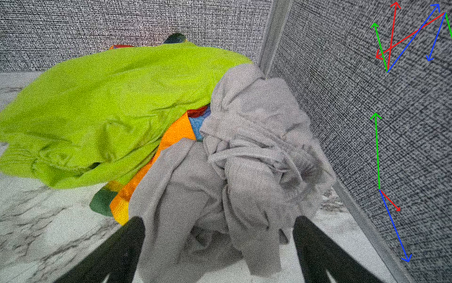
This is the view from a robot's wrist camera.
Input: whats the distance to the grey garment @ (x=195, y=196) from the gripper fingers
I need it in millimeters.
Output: 80 millimeters
